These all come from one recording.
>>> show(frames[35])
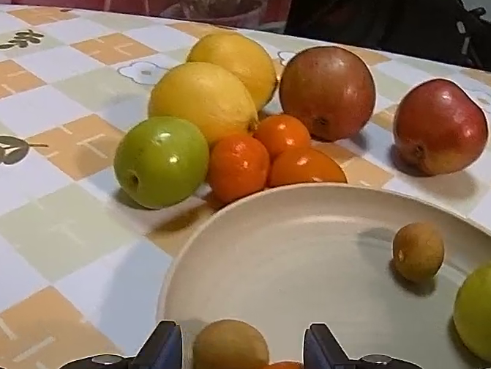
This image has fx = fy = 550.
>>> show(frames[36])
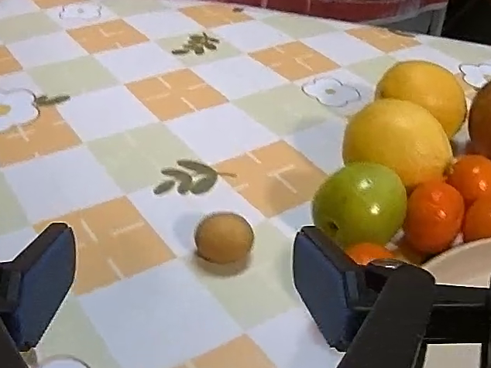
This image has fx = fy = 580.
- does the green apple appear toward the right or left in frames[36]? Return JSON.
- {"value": "right"}
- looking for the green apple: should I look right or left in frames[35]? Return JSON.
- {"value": "left"}
